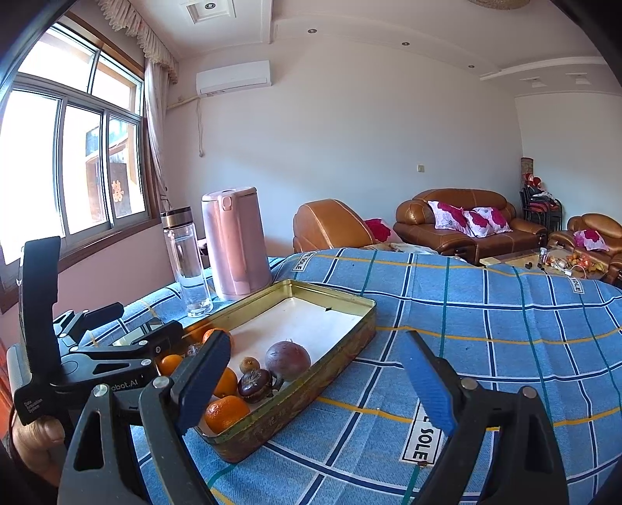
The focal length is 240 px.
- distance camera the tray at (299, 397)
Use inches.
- Looks like 8.5 inches.
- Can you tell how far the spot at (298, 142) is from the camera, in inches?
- It's roughly 89.8 inches from the lens.
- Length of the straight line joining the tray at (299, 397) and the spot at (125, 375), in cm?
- It comes to 16.9 centimeters.
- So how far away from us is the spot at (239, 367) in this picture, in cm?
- Approximately 27.5 centimeters.
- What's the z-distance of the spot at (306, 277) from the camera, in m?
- It's roughly 0.501 meters from the lens.
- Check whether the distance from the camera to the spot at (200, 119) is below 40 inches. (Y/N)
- N.
